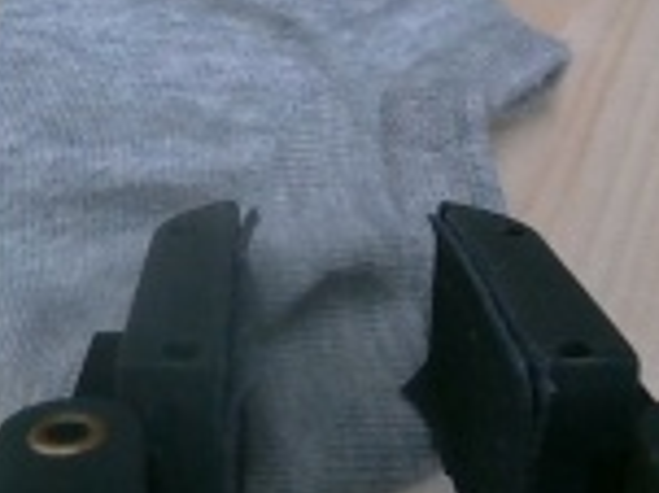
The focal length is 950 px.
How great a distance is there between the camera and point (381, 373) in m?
0.094

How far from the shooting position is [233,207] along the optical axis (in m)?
0.095

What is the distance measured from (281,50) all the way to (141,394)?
0.191 ft

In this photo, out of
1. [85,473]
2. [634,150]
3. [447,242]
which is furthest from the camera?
[634,150]

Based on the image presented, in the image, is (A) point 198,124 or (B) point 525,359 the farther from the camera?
(A) point 198,124

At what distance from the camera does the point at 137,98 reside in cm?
10.5

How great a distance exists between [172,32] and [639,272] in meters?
0.071

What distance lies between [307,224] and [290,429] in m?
0.022

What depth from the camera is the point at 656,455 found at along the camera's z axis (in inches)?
2.69

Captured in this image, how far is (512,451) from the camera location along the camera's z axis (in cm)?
7.5

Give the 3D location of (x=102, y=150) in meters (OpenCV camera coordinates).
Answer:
(-0.024, -0.010, 0.100)

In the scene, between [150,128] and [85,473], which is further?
[150,128]

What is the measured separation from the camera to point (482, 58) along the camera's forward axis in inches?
4.97

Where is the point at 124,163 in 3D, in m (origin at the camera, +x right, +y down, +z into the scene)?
(-0.022, -0.009, 0.099)

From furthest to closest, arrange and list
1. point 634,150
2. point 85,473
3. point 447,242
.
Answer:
point 634,150, point 447,242, point 85,473

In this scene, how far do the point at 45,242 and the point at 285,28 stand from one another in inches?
1.65

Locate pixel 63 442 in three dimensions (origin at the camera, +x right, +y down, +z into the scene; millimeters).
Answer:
(-19, 14, 67)

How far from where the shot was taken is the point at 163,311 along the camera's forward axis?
0.076m

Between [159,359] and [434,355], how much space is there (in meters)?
0.032

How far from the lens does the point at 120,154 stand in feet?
0.327

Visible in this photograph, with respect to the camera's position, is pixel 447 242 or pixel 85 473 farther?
pixel 447 242

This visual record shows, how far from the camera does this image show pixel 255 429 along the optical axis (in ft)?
0.292

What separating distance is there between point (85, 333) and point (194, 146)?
24 mm
